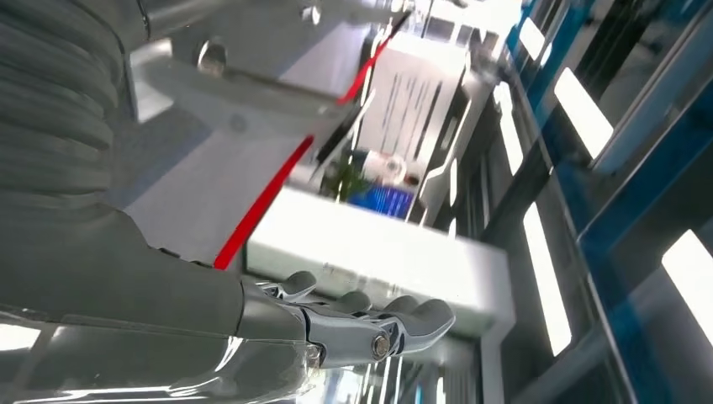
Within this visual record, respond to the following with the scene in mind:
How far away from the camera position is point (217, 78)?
1692mm

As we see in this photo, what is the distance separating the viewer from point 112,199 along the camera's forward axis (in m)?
1.80

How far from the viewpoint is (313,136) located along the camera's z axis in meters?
1.65

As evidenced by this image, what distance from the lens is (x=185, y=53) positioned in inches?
79.21
